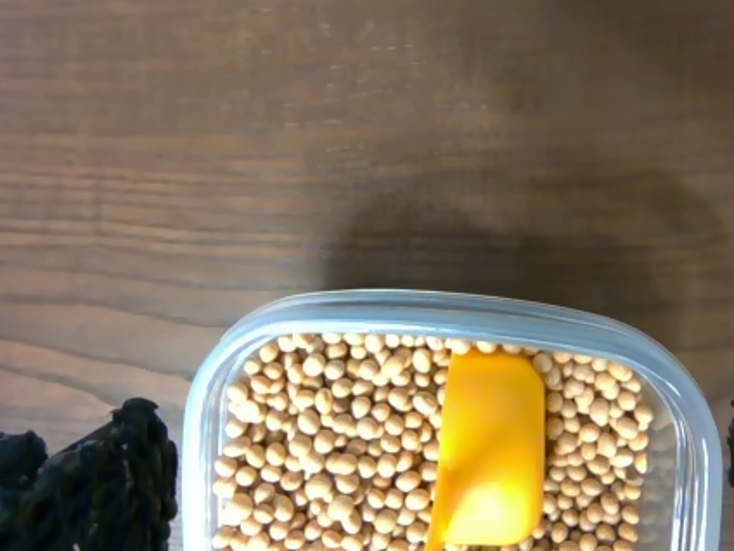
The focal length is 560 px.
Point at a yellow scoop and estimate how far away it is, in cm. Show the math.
Pixel: (485, 510)
Edges: (441, 448), (542, 460)
Size in pixels = √((542 − 441)² + (460 − 448)²) = 102 px
True size ≈ 3.1 cm
Depth = focal length × true size / size in pixels = 560 × 3.1 / 102 = 17.0 cm
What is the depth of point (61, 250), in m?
0.251
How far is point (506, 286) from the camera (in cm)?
23.0
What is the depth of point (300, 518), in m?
0.177
